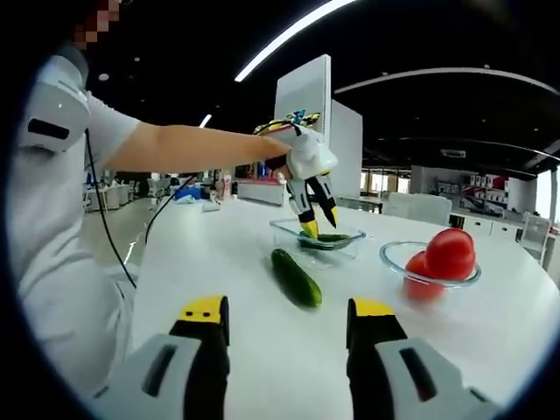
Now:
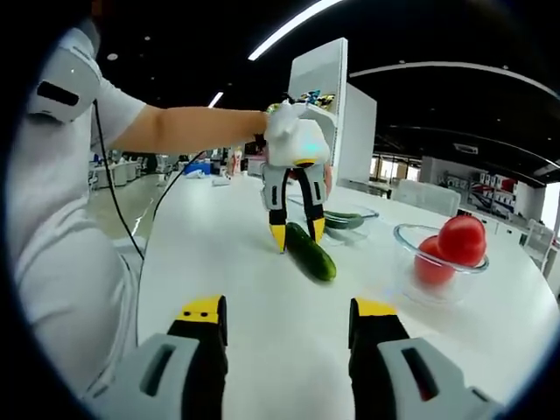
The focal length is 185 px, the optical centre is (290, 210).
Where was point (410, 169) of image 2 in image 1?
[401, 180]
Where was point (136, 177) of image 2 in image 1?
[128, 200]
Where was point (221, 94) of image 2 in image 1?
[210, 116]
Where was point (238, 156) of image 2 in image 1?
[227, 180]
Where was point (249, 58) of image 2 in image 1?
[236, 79]
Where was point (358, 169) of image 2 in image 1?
[347, 186]
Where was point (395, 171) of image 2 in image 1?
[386, 184]
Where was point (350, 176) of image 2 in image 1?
[341, 193]
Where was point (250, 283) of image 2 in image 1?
[238, 311]
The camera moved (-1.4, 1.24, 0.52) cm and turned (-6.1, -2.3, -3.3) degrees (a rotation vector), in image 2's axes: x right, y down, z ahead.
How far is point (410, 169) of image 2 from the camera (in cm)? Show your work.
In image 1: (401, 180)
Lens distortion: too large to triangulate
Estimated depth ≈ 493.0 cm
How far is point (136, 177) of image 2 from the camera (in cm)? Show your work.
In image 1: (128, 200)
Lens distortion: too large to triangulate
Estimated depth ≈ 431.7 cm
